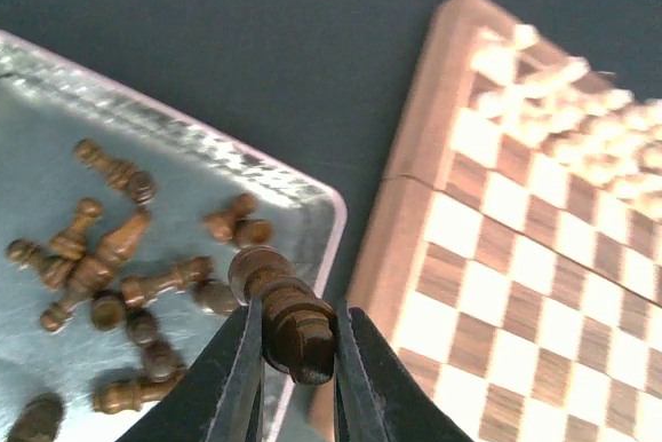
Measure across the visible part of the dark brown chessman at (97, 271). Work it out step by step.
True span ≈ 1.5 cm
Opposite edges: (84, 259), (109, 282)
Apparent span = √((109 - 84)² + (282 - 259)²) = 34 px
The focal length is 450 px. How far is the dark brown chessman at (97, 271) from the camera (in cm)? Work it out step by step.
Distance = focal length · true span / apparent span = 450 · 1.5 / 34 = 19.9 cm
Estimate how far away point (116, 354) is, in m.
0.20
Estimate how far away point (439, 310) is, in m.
0.24
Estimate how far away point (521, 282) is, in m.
0.27
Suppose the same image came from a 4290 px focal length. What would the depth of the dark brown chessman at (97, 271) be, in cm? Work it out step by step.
Distance = focal length · true span / apparent span = 4290 · 1.5 / 34 = 189.3 cm
